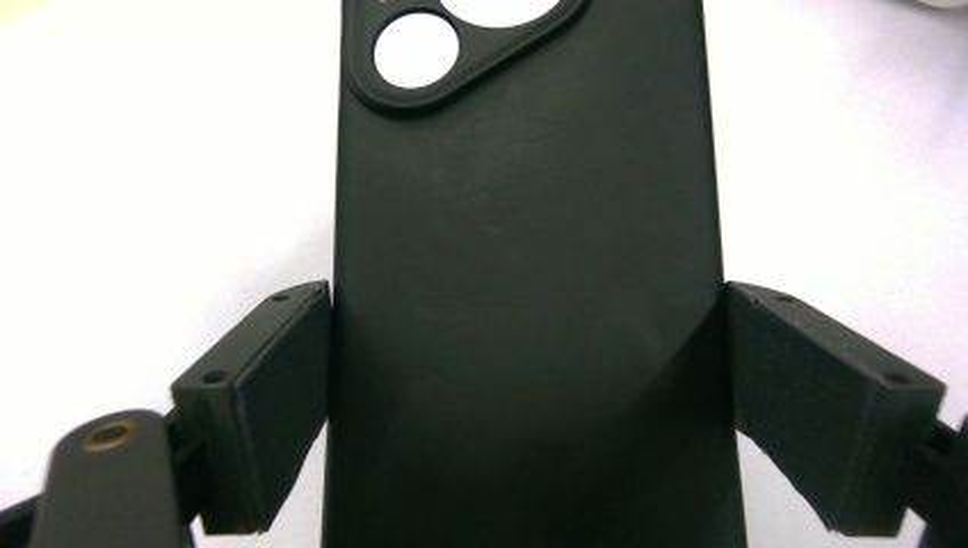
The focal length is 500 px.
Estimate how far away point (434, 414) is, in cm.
8.3
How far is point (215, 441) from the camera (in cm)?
6.4
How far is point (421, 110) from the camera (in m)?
0.088
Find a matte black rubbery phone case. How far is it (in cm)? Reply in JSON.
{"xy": [533, 407], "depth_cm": 8.3}
